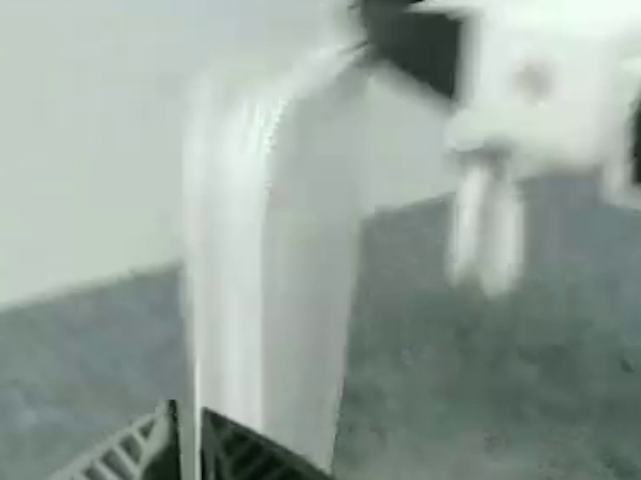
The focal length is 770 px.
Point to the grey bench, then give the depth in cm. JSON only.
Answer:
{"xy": [575, 427], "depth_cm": 40.0}

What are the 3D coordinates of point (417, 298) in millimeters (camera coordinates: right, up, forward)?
(64, -39, 513)

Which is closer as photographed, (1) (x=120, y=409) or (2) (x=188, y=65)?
(1) (x=120, y=409)

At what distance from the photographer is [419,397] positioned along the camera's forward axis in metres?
0.423

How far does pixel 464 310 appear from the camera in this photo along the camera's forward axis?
499 millimetres

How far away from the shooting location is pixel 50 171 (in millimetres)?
498

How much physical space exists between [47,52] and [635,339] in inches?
15.33

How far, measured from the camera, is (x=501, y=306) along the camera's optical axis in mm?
499

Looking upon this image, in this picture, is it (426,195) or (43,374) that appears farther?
(426,195)

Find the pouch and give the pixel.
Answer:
(265, 272)

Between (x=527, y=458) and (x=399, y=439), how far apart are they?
0.204 feet

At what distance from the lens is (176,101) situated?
52.0 centimetres

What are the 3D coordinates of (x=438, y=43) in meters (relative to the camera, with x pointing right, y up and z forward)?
(0.031, 0.052, 0.213)

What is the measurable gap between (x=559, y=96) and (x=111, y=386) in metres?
0.321

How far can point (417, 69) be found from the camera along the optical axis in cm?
22.1

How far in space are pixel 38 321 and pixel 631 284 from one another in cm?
38.8

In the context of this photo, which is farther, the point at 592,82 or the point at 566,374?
the point at 566,374

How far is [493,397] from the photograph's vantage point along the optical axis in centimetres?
42.2

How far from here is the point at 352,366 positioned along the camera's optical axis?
0.450 metres
